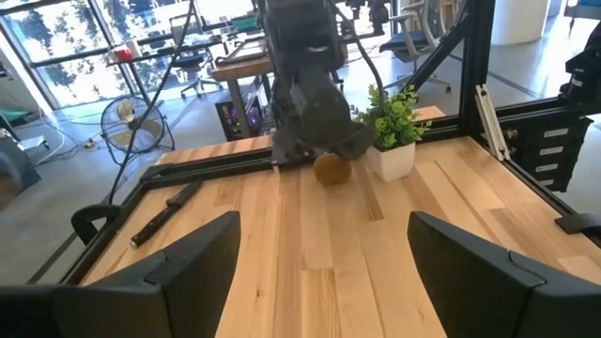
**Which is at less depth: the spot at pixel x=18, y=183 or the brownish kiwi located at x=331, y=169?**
brownish kiwi located at x=331, y=169

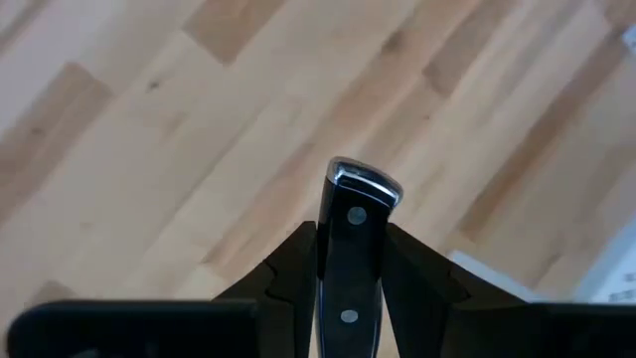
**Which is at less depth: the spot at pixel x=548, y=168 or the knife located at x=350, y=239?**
knife located at x=350, y=239

